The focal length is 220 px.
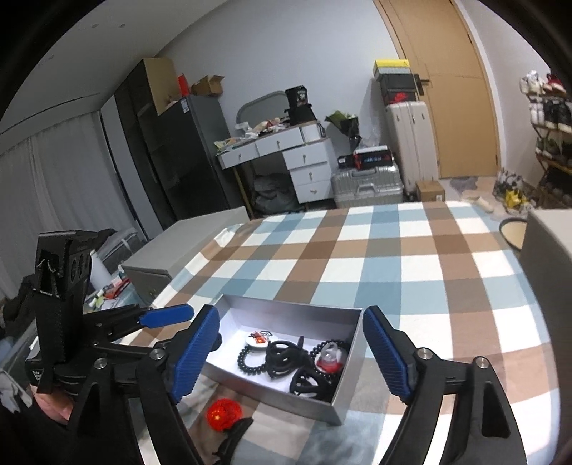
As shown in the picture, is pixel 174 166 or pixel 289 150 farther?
pixel 174 166

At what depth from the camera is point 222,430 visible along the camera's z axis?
0.159m

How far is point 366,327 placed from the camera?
4.07 inches

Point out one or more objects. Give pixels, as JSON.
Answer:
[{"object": "small red-and-clear trinket", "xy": [331, 358]}]

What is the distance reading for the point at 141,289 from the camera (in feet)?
2.091

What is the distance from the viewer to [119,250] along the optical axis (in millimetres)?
1314

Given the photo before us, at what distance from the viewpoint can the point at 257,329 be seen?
0.934ft

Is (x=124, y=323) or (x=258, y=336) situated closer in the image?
(x=124, y=323)

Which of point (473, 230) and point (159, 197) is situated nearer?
point (473, 230)

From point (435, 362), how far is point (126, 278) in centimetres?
118.9

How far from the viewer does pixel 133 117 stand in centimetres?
180.5

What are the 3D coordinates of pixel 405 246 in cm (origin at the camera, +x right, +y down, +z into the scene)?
(19.6, -0.3, 34.7)

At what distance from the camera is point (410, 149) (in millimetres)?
1259

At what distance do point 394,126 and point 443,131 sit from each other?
0.748 meters

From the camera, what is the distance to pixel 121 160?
7.133 feet

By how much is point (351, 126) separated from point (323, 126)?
298 millimetres

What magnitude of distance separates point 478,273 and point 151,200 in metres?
3.119

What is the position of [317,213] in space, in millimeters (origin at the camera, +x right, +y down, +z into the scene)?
(69, -98, 600)
